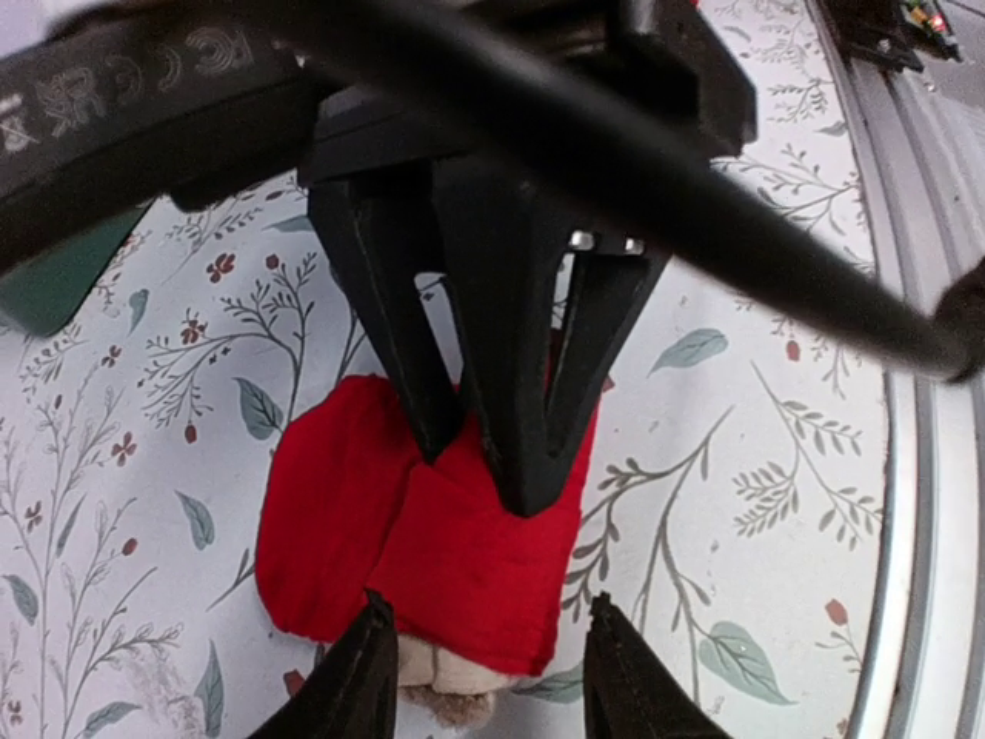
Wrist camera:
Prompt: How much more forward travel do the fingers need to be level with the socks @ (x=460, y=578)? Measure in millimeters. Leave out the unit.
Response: 13

